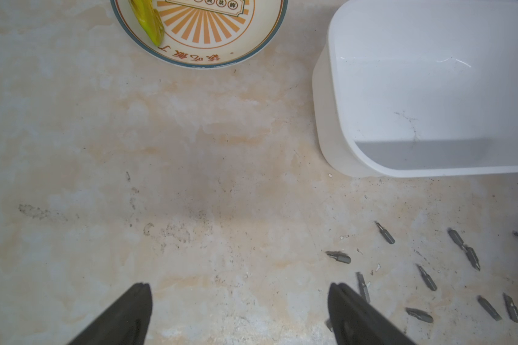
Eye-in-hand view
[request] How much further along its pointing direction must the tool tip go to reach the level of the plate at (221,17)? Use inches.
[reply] 9.1
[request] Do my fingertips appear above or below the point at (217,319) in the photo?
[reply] above
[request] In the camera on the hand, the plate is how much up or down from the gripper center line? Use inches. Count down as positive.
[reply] -5.1
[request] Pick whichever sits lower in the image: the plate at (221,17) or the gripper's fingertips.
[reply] the gripper's fingertips
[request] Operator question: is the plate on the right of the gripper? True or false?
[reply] false
